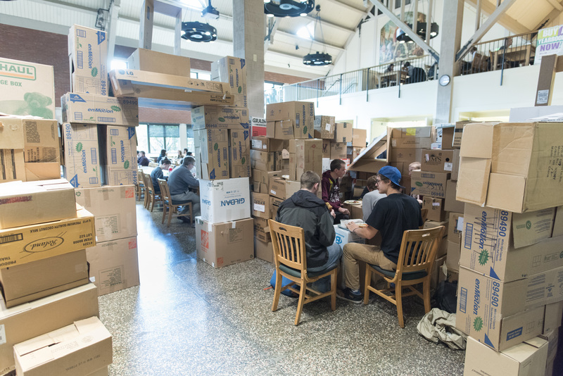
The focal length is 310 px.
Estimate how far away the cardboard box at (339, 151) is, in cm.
521.1
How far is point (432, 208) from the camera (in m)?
2.962
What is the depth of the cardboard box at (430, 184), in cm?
299.0
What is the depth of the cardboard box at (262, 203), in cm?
383.8
